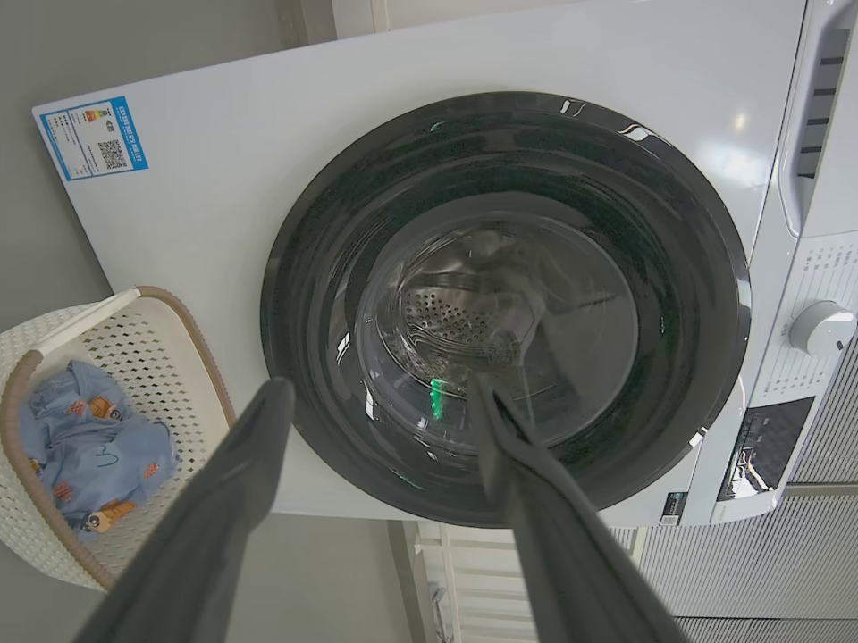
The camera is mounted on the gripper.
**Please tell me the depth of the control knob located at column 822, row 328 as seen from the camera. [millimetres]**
Roughly 397 mm.

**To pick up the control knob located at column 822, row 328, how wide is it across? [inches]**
Roughly 2.0 in.

